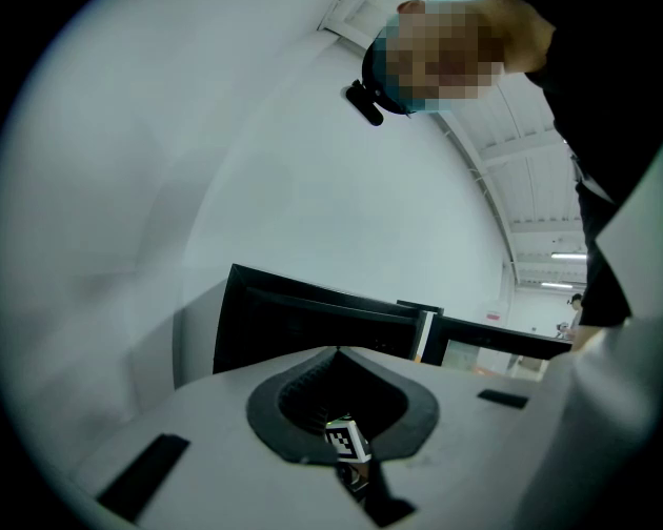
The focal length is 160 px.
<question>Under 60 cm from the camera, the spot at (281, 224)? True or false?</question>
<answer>True</answer>
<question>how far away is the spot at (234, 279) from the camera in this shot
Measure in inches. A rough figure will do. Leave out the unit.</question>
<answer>6</answer>
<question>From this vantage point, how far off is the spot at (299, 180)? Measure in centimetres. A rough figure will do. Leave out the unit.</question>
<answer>50</answer>
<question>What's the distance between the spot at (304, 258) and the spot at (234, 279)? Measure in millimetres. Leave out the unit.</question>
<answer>371</answer>
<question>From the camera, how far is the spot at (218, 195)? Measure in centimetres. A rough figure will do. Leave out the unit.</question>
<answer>38</answer>
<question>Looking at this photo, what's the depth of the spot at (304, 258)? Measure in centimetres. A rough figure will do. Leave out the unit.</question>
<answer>52</answer>
